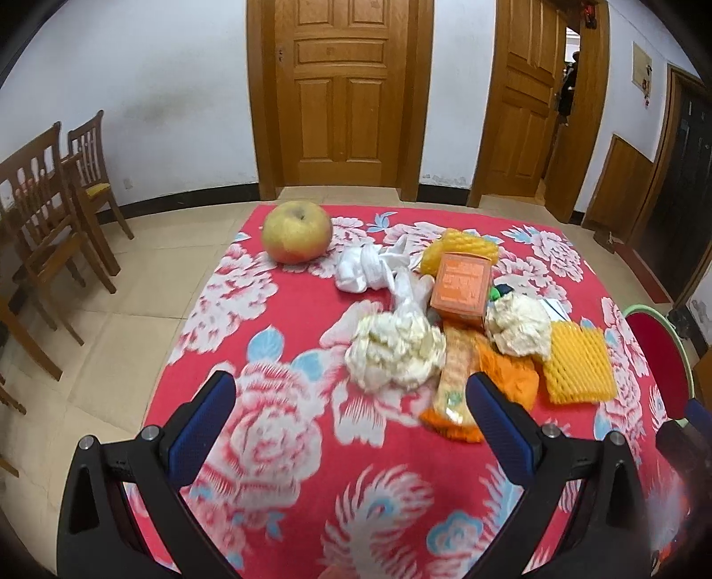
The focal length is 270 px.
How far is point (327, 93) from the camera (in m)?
1.321
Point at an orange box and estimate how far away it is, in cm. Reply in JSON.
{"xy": [463, 282], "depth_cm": 20.4}
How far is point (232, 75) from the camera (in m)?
1.032
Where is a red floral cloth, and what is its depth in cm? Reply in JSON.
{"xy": [317, 473], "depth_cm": 14.8}
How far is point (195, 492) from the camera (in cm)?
12.5
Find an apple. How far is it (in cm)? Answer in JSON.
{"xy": [297, 230], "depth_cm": 25.7}
